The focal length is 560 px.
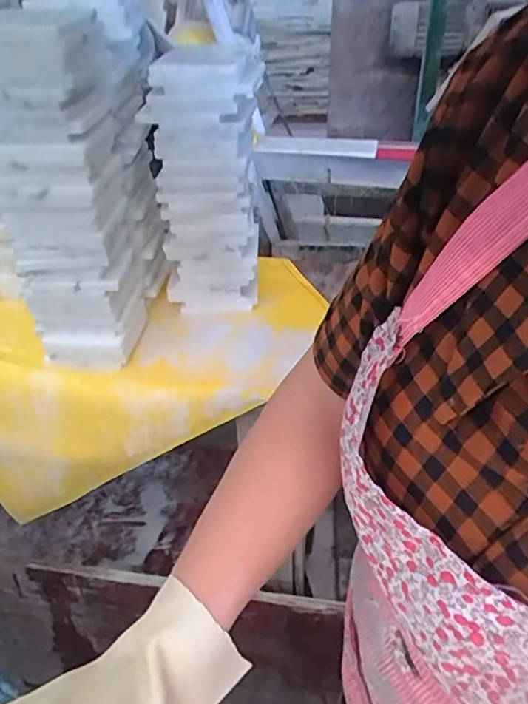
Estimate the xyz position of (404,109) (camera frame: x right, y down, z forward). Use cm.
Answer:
(54.5, -94.4, 218.2)

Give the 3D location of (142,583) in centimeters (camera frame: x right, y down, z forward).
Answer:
(-18.6, 35.4, 85.8)

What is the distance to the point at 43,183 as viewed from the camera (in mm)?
555

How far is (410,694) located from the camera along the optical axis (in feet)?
1.162

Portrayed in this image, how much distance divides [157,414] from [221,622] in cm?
36.4

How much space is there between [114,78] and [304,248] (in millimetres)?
761

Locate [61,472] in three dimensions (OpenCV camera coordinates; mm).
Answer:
(-269, 161, 747)

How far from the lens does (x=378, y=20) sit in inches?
77.78

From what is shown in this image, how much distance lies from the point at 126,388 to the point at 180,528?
480mm

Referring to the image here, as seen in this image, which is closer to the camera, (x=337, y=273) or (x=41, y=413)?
(x=41, y=413)

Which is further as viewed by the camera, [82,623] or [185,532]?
[185,532]

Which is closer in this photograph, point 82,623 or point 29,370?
point 29,370

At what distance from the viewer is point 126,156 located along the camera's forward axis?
678 millimetres

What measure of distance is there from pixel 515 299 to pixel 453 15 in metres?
2.029

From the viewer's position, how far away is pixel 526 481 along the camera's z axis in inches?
7.95

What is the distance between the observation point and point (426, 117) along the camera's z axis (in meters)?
1.728

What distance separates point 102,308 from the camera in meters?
0.658

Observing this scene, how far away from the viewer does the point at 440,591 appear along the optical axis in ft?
0.695

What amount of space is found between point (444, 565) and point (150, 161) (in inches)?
27.02

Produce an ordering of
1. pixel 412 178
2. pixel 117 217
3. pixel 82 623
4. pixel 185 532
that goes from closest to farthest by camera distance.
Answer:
pixel 412 178
pixel 117 217
pixel 82 623
pixel 185 532

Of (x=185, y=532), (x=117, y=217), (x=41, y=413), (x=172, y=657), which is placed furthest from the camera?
(x=185, y=532)

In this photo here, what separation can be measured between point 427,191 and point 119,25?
1.708 ft

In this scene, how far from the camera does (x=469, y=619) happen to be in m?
0.204
